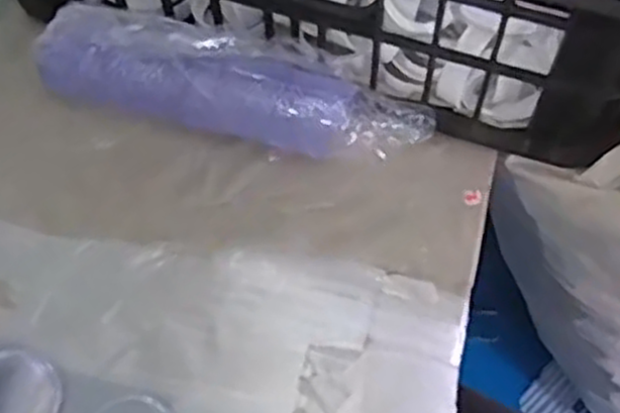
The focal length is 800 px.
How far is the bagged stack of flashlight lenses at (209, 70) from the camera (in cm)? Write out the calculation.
Endpoints: (37, 39), (432, 133)
Real span ~ 23.4 cm
Apparent span = sqrt((432 - 37)**2 + (133 - 39)**2) = 406 px
Depth = focal length * real span / apparent span = 800 * 23.4 / 406 = 46.1 cm
